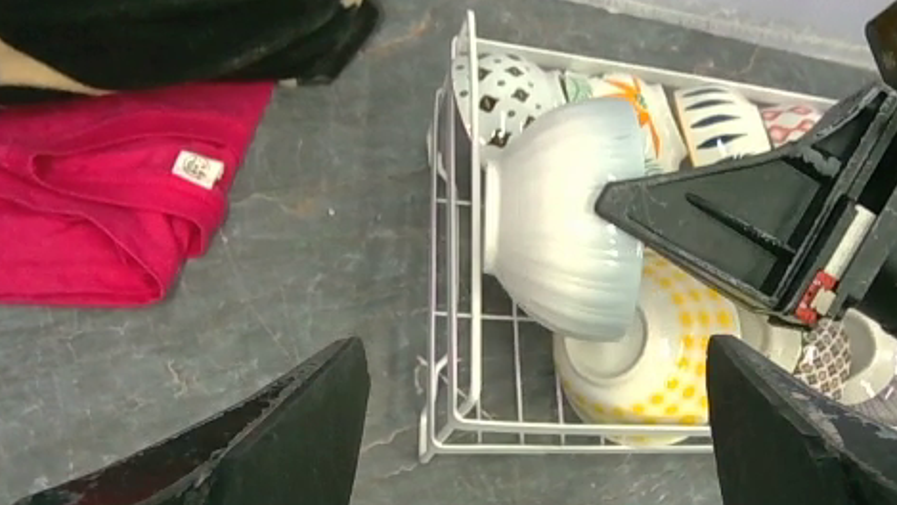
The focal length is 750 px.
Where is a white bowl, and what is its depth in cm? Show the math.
Location: (565, 263)
Endpoints: (560, 331), (565, 107)
Size in the image = √((565 - 560)² + (331 - 107)²) = 224 px
Actual size ≈ 10.0 cm
Depth = focal length × actual size / size in the image = 750 × 10.0 / 224 = 33.5 cm
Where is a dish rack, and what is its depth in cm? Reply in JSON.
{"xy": [498, 383], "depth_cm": 50.7}
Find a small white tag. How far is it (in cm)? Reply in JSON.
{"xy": [199, 171], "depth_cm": 47.7}
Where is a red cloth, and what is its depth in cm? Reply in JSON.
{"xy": [60, 205], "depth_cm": 44.5}
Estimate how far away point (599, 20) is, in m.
0.71
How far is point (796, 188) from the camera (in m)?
0.30
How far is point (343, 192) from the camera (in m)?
0.54
